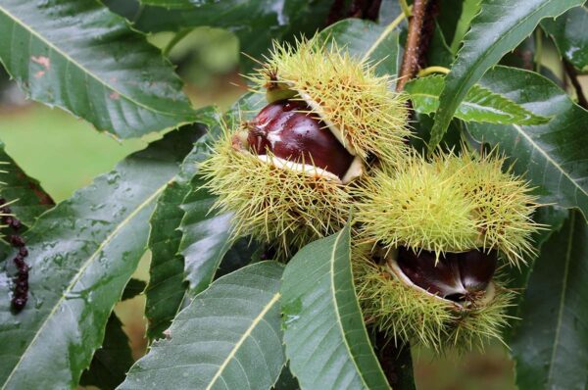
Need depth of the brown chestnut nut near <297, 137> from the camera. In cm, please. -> 31.0 cm
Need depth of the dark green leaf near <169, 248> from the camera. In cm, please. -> 35.3 cm
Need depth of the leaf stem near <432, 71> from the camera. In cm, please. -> 35.6 cm
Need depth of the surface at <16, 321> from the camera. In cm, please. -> 34.5 cm
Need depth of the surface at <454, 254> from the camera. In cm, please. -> 31.1 cm
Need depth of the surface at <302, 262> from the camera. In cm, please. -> 30.5 cm
